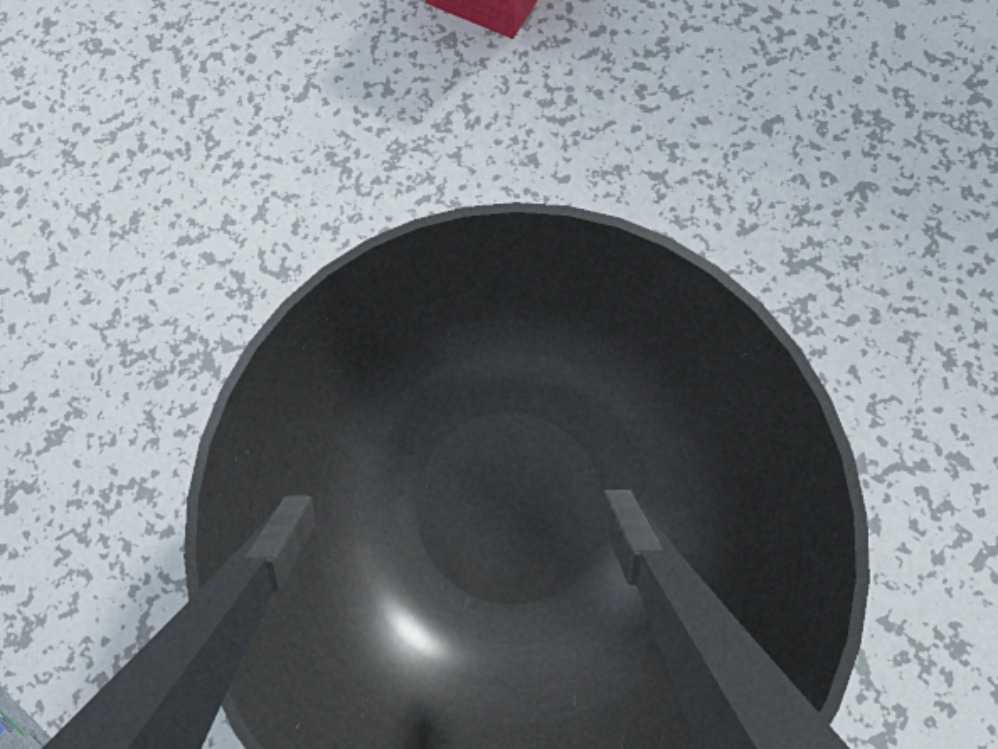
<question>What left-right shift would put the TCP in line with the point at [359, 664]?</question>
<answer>3.0 cm to the left</answer>
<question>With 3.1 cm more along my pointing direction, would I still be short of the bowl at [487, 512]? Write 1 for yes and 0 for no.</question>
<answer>1</answer>
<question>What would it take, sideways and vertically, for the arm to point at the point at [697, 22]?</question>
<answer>10.2 cm to the right, 13.9 cm up</answer>
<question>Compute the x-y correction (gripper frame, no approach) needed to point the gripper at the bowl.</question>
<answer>0.8 cm to the right, 3.8 cm down</answer>
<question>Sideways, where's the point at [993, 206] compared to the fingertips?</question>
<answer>20.6 cm to the right</answer>
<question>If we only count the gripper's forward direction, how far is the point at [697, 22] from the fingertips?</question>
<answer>16.6 cm</answer>
